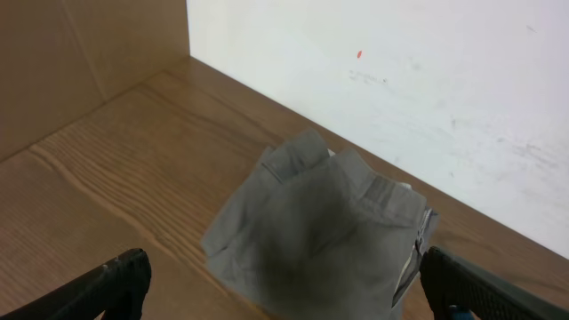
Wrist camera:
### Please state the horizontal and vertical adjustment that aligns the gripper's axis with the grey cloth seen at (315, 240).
right 3.7 cm, down 18.8 cm

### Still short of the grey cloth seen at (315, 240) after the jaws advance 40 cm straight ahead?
no

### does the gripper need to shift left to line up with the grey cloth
no

